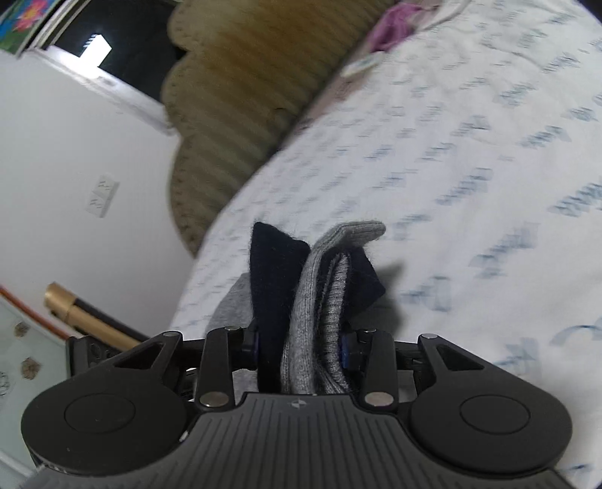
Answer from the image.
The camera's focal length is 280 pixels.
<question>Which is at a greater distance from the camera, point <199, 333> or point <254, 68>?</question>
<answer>Point <254, 68> is farther.</answer>
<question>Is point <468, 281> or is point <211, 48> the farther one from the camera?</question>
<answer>Looks like point <211, 48>.</answer>
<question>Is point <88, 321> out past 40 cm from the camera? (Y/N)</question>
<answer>Y.</answer>
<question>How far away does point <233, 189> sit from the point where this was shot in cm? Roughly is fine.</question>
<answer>It's 108 cm away.</answer>
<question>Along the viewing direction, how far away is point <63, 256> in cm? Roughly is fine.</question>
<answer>I'd say 94 cm.</answer>
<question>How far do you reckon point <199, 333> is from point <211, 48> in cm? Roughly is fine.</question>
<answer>It comes to 108 cm.</answer>
